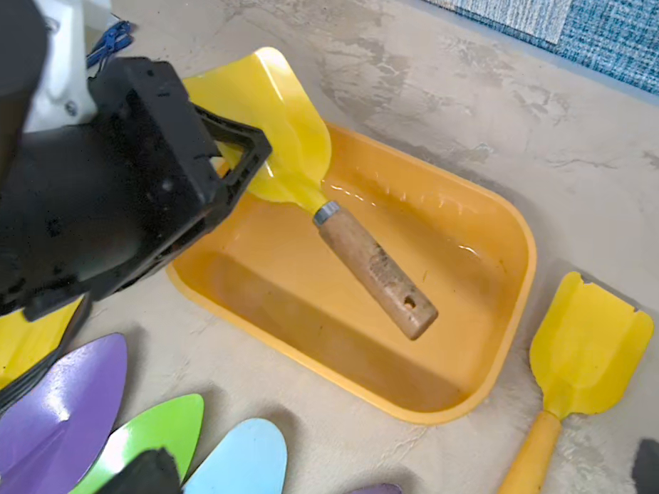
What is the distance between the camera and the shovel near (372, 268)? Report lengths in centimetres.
Depth: 28.2 cm.

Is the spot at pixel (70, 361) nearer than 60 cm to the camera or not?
yep

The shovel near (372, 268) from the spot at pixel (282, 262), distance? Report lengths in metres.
That's roughly 0.147 m.

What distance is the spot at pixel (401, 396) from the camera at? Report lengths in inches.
That's 13.9 in.

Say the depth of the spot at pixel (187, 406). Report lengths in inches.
It's about 14.2 in away.

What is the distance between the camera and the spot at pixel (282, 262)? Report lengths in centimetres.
Depth: 41.6 cm.

